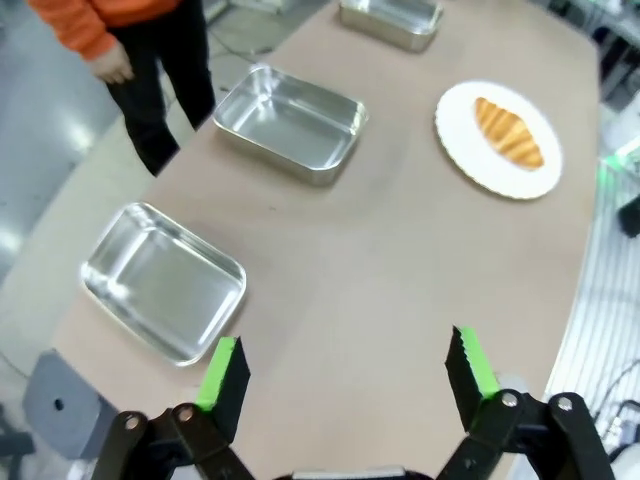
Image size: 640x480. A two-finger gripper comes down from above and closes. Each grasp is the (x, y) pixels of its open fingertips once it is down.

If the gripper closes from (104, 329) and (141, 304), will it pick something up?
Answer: Yes

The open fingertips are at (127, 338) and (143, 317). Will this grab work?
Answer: Yes

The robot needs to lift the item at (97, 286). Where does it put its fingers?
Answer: [[163, 247], [193, 216]]

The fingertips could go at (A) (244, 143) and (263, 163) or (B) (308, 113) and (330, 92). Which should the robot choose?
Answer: B

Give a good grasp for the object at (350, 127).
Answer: [[238, 164], [259, 139]]

